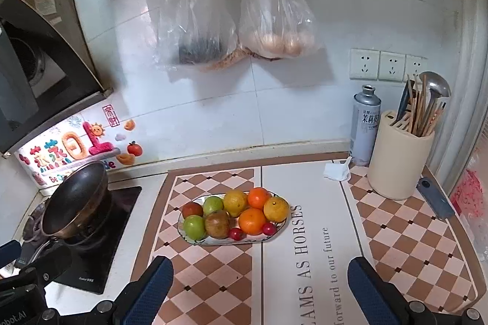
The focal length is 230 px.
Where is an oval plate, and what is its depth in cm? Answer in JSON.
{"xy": [209, 241], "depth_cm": 52.0}
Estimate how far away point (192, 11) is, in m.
0.322
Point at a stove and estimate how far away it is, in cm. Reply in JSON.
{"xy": [88, 275], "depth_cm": 48.7}
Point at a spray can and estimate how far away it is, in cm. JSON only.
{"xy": [366, 103], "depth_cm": 51.0}
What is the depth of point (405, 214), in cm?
50.5
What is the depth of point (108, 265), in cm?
50.7
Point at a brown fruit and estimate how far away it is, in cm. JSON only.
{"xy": [217, 223], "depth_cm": 49.2}
